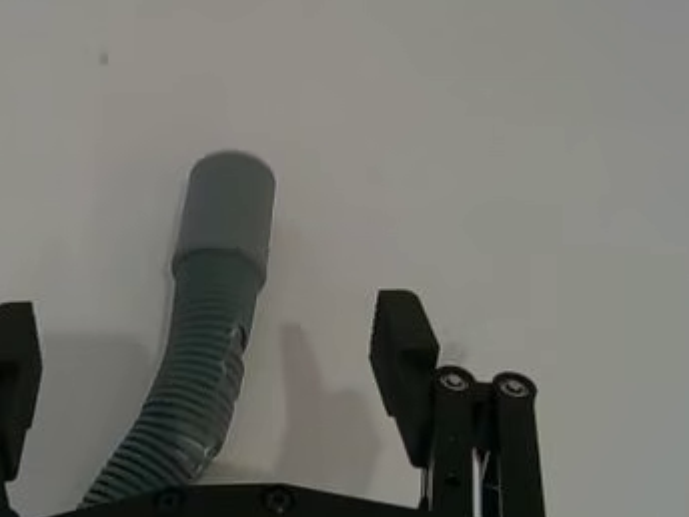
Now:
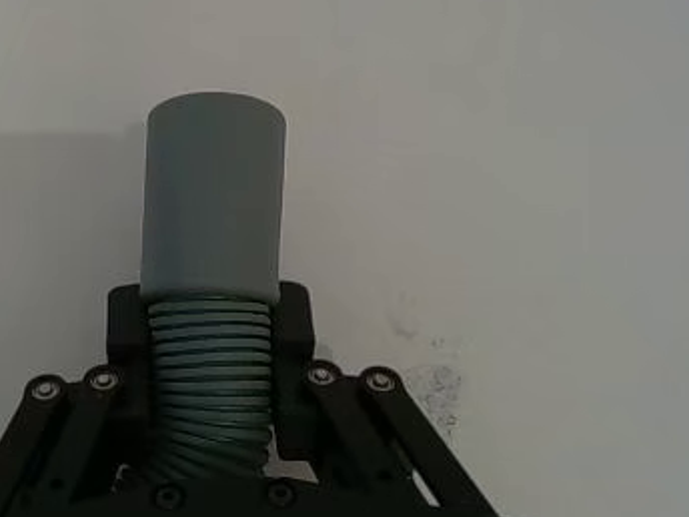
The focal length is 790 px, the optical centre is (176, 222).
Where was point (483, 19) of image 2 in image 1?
[463, 145]
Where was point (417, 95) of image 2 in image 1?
[418, 194]
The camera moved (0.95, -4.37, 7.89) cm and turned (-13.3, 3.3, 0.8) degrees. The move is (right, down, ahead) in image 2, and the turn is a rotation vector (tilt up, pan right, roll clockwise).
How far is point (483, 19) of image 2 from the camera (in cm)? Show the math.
Match in image 1: (463, 145)
Lens distortion: small
With the camera's turn undone = (463, 145) rotated by (13.3, -3.3, -0.8) degrees = (423, -48)
Parallax in y = -48 - 19 = -67 px
Pixels from centre = -48 - 222 = -270 px
Depth = (focal length × move down - pixels from centre × move ahead) / parallax = (790 × (-4.37) - (-270) × 7.89) / (-67) = (-3452.3 - (-2130.3)) / (-67) = -1322 / (-67) = 19.7 cm
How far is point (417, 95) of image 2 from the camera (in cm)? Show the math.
Match in image 1: (418, 194)
Lens distortion: small
With the camera's turn undone = (418, 194) rotated by (13.3, -3.3, -0.8) degrees = (375, 4)
Parallax in y = 4 - 95 = -91 px
Pixels from centre = 4 - 222 = -218 px
Depth = (focal length × move down - pixels from centre × move ahead) / parallax = (790 × (-4.37) - (-218) × 7.89) / (-91) = (-3452.3 - (-1720.02)) / (-91) = -1732.28 / (-91) = 19.0 cm
